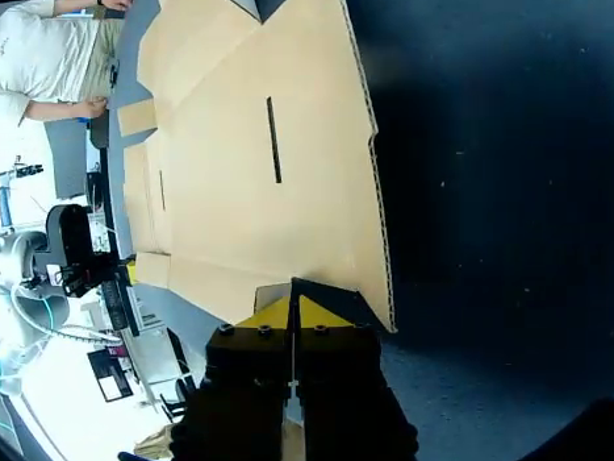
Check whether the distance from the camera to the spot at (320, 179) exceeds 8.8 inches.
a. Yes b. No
b
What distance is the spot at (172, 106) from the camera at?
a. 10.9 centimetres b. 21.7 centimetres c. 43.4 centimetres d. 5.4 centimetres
b
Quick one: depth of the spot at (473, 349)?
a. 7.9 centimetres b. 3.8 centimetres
a
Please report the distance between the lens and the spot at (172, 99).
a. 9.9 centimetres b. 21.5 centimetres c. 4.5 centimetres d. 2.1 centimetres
b
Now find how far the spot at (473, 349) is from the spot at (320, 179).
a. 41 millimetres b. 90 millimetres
b
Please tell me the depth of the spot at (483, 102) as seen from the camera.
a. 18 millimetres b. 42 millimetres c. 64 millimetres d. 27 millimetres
c
